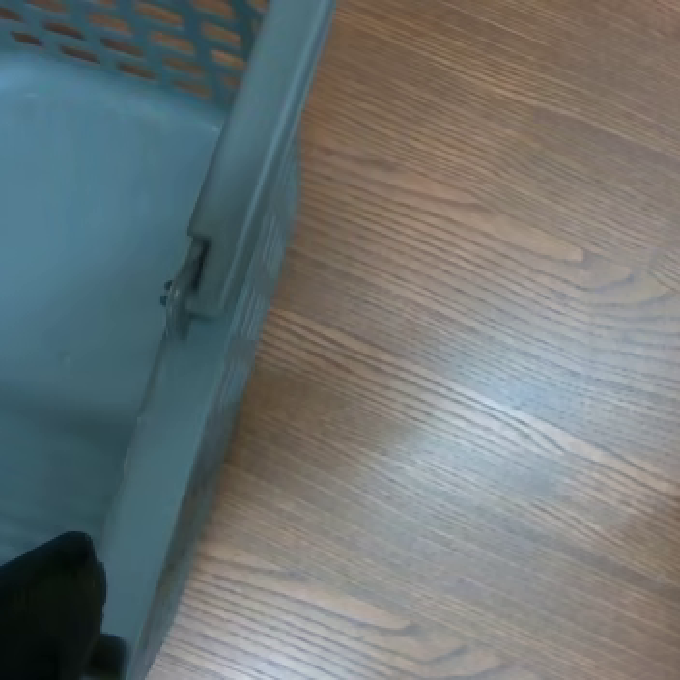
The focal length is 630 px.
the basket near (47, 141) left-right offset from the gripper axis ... 0.239 m left
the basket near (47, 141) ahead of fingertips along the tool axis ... 0.354 m
